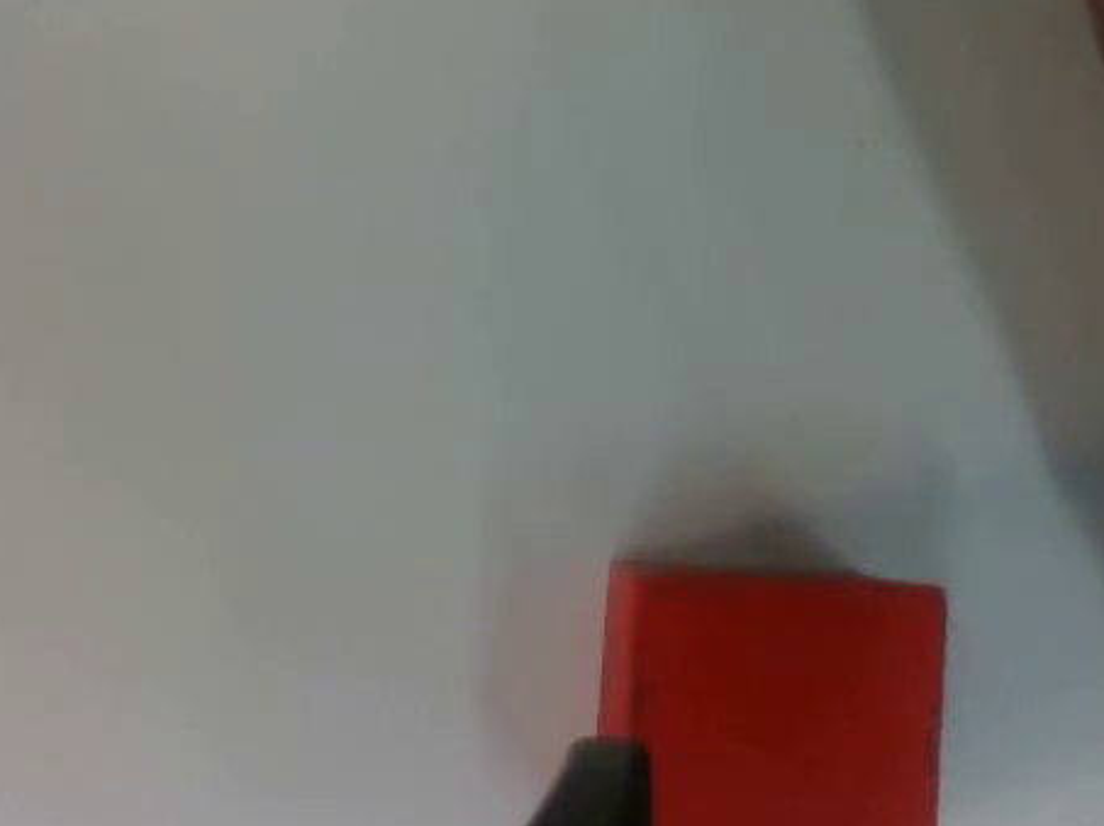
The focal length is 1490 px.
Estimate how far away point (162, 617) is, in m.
0.260
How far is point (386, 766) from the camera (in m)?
0.263
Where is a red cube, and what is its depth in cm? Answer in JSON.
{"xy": [781, 695], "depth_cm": 22.4}
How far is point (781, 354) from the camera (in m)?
0.279
